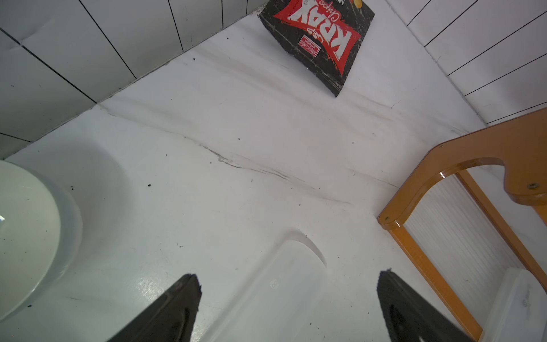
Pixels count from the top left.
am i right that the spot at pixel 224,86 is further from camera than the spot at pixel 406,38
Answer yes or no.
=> No.
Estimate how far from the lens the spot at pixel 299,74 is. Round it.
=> Roughly 12 inches from the viewpoint.
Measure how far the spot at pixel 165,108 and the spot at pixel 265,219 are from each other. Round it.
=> About 7 inches.
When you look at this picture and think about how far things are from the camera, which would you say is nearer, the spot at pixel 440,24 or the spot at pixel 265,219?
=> It looks like the spot at pixel 265,219 is nearer.
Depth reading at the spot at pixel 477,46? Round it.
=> That's 14 inches.
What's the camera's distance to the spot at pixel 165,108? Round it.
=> Maybe 9 inches.
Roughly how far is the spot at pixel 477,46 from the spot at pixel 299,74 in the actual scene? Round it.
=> It's about 14 inches.
